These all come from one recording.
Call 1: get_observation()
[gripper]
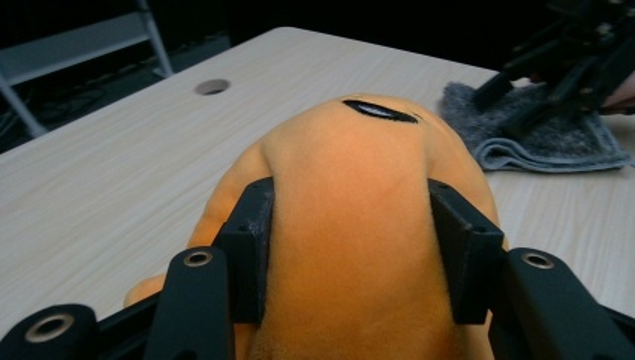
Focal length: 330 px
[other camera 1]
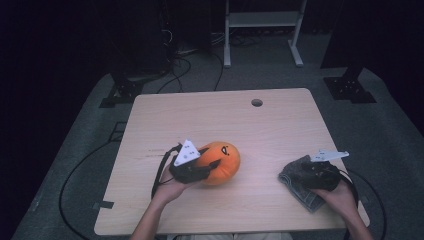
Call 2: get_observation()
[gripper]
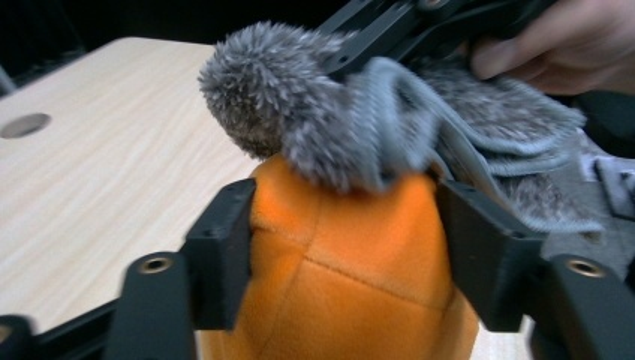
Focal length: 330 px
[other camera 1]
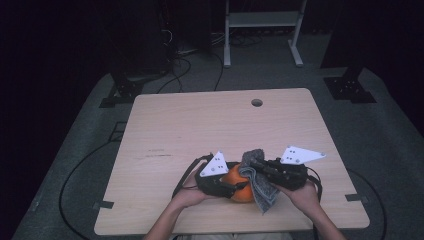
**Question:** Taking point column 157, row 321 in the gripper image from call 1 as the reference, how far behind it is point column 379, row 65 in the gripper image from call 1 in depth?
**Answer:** 43.4 cm

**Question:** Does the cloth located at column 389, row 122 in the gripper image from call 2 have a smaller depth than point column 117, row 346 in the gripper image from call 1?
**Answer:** no

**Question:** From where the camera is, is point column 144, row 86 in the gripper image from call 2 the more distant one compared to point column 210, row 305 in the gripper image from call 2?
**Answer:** yes

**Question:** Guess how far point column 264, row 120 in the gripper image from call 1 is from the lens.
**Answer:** 39.2 cm

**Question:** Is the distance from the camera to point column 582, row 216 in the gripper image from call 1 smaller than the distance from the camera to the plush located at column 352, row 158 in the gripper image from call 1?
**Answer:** no

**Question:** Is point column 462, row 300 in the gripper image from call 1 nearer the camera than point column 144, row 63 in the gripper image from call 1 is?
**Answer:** yes

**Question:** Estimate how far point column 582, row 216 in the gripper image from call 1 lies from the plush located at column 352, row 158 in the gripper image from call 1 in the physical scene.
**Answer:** 27.2 cm

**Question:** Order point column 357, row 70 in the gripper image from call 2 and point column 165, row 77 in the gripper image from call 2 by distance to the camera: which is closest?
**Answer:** point column 357, row 70 in the gripper image from call 2

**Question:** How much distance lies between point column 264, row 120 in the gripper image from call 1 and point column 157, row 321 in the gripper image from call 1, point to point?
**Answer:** 35.5 cm

